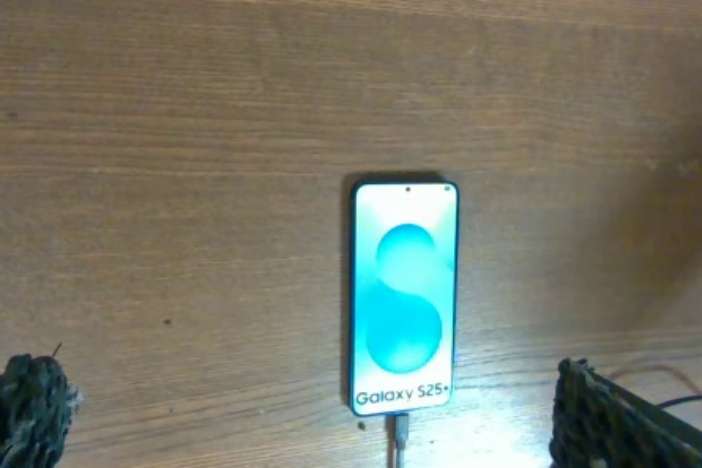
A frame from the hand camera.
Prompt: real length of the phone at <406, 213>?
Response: 15.6 centimetres

